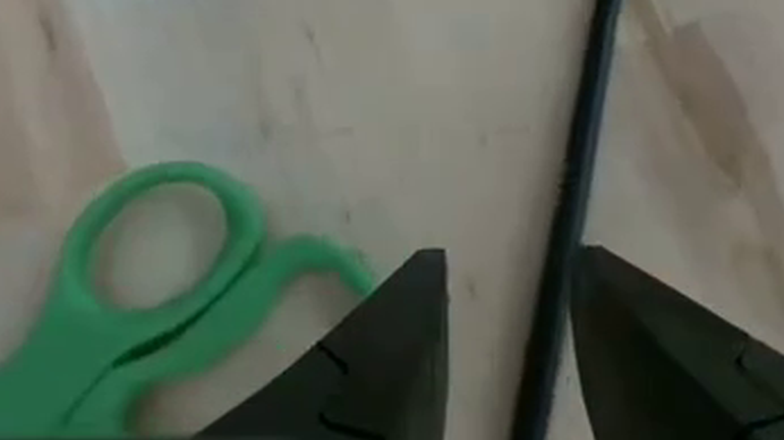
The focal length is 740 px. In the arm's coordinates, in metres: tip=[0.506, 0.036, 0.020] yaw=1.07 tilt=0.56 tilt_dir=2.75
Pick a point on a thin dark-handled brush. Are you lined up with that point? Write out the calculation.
Thin dark-handled brush: at (576, 148)
Spot straight below the gripper: (519, 300)
Error right in the image ≈ 0.011 m
Error up in the image ≈ 0.026 m
Image right, in the arm's axes = (cos(yaw), sin(yaw)) = (cos(1.07), sin(1.07)) = (0.480, 0.877)
Image up, in the arm's axes = (-sin(yaw), cos(yaw)) = (-0.877, 0.480)
Move = error right × image right + error up × image up = 0.011 × (0.480, 0.877) + 0.026 × (-0.877, 0.480) = (-0.018, 0.022) m
Target = tip + move = (0.506, 0.036) + (-0.018, 0.022) = (0.488, 0.058) m
Distance to move = √((-0.018)² + 0.022²) = 0.028 m
Lined up (within 0.02 m)? 0.028 ≥ 0.02, so no
